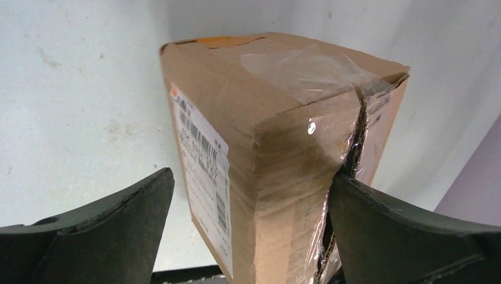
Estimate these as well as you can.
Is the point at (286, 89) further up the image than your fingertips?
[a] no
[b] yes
[b] yes
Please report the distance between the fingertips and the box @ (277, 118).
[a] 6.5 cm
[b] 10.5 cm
[a] 6.5 cm
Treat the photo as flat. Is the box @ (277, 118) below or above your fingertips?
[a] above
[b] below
[a] above
